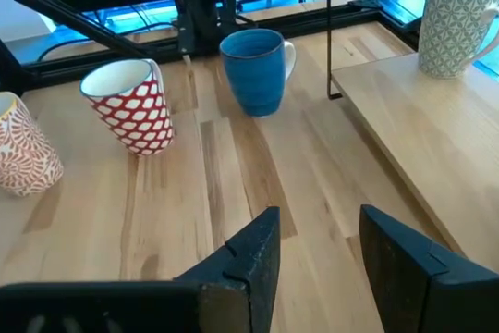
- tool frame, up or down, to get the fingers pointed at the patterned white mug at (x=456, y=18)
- Move up.
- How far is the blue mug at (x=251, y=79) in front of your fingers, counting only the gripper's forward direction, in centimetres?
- 31.6 cm in the pointing direction.
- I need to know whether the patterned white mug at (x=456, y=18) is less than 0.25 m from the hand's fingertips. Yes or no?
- No
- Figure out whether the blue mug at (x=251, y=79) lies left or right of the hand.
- From what I can see, left.
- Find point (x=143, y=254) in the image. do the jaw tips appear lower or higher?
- The jaw tips are higher in the image.
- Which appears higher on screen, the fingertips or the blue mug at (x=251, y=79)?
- The blue mug at (x=251, y=79) is higher in the photo.
